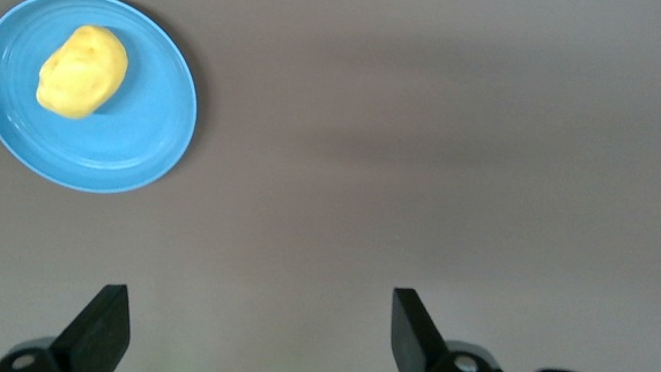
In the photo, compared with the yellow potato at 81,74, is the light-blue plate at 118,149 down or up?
Down.

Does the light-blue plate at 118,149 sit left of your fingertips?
Yes.

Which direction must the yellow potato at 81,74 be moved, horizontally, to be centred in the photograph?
Right.

